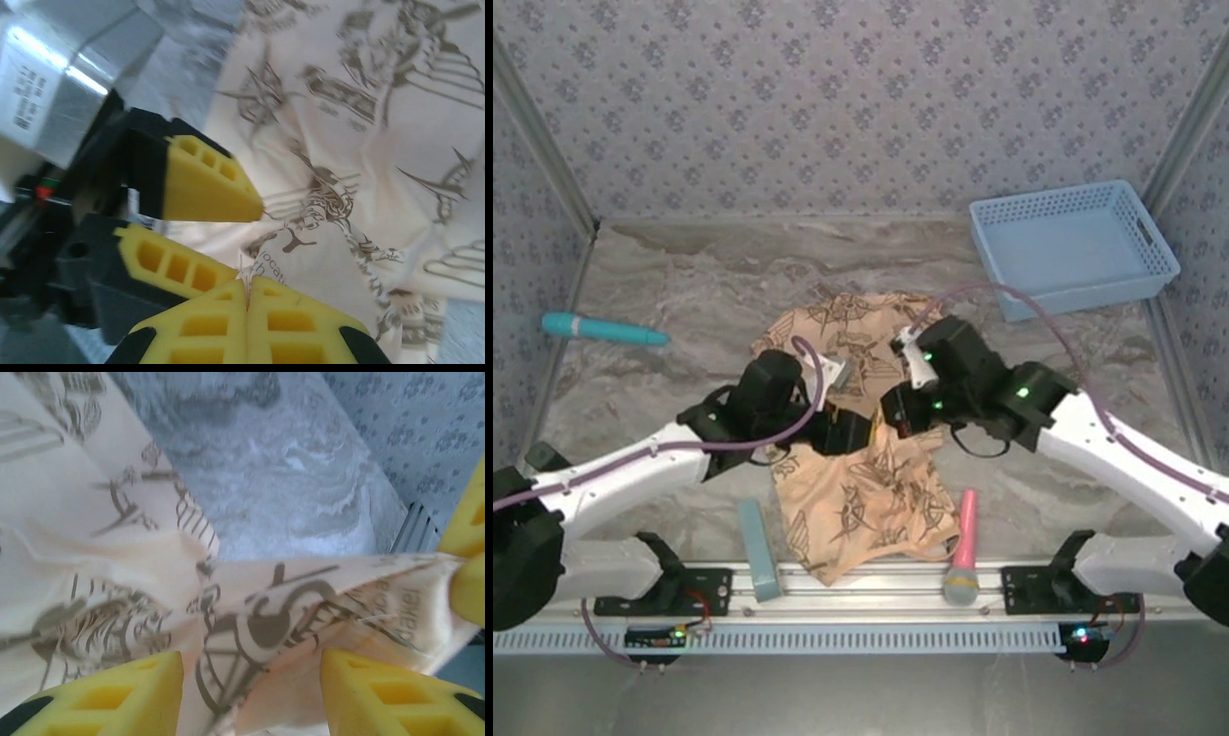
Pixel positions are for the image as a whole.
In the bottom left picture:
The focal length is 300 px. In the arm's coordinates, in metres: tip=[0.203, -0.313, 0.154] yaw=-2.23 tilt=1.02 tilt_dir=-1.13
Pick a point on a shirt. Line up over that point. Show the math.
Shirt: at (99, 524)
Where the gripper would land: (250, 666)
Error right in the picture ~ -0.038 m
Error up in the picture ~ 0.097 m
Picture right, in the arm's axes = (cos(yaw), sin(yaw)) = (cos(-2.23), sin(-2.23)) = (-0.612, -0.790)
Picture up, in the arm's axes = (-sin(yaw), cos(yaw)) = (0.790, -0.612)
Move = error right * picture right + error up * picture up = -0.038 * (-0.612, -0.790) + 0.097 * (0.790, -0.612) = (0.100, -0.029) m
Goal = tip + move = (0.203, -0.313) + (0.100, -0.029) = (0.303, -0.342) m
Length of the move = sqrt(0.100**2 + (-0.029)**2) = 0.104 m
Lined up already (within 0.02 m)? 0.104 >= 0.02, so no
